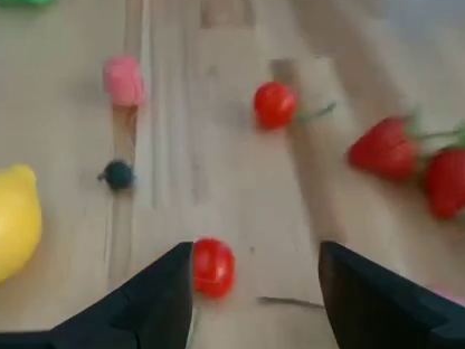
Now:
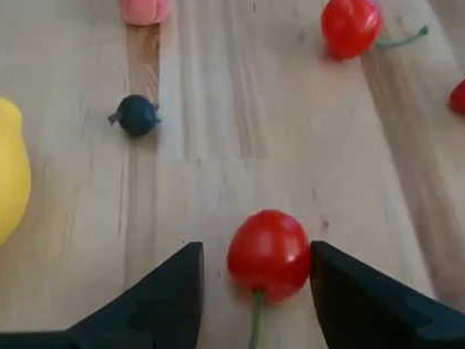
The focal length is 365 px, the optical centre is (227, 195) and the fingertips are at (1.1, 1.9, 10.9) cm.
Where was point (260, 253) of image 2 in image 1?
[199, 267]
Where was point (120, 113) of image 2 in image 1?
[106, 173]
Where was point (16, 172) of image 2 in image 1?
[33, 218]
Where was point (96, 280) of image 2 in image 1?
[87, 293]
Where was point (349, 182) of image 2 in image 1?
[270, 219]
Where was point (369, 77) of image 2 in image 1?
[291, 141]
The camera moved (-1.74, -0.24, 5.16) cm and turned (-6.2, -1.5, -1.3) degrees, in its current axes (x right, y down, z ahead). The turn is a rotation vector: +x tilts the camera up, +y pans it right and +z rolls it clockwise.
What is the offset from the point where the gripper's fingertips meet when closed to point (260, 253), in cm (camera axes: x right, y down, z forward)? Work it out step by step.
Same point in image 1: (199, 267)
Lens distortion: small
Corrected for the turn = (199, 267) rotated by (6.2, 1.5, 1.3) degrees = (208, 226)
Shift in x = 208 - 260 = -52 px
Pixels from centre = 208 - 227 = -19 px
Depth = (focal length · move right - pixels from centre · move ahead) / shift = (365 · (-1.74) - (-19) · 5.16) / (-52) = (-635.1 - (-98.04)) / (-52) = -537.06 / (-52) = 10.3 cm
Right of the camera = (x - centre x) · depth / focal length = (260 - 227) · 10.3 / 365 = 0.9 cm
Down from the camera = (y - centre y) · depth / focal length = (253 - 195) · 10.3 / 365 = 1.6 cm
From the fingertips = (right, down, depth) - fingertips = (0.9, 1.6, 10.3) - (1.1, 1.9, 10.9) = (-0.2, -0.3, -0.6) cm
Between the fingers? yes
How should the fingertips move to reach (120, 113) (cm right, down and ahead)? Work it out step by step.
Same point in image 1: (106, 173)
Lens distortion: small
Corrected for the turn = (106, 173) rotated by (6.2, 1.5, 1.3) degrees = (116, 131)
Shift in y = 131 - 113 = 18 px
Pixels from centre = 131 - 195 = -64 px
Depth = (focal length · move down - pixels from centre · move ahead) / shift = (365 · (-0.24) - (-64) · 5.16) / 18 = (-87.6 - (-330.24)) / 18 = 242.64 / 18 = 13.5 cm
Right of the camera = (x - centre x) · depth / focal length = (120 - 227) · 13.5 / 365 = -4.0 cm
Down from the camera = (y - centre y) · depth / focal length = (113 - 195) · 13.5 / 365 = -3.0 cm
From the fingertips = (right, down, depth) - fingertips = (-4.0, -3.0, 13.5) - (1.1, 1.9, 10.9) = (-5.1, -4.9, 2.6) cm
Between the fingers? no
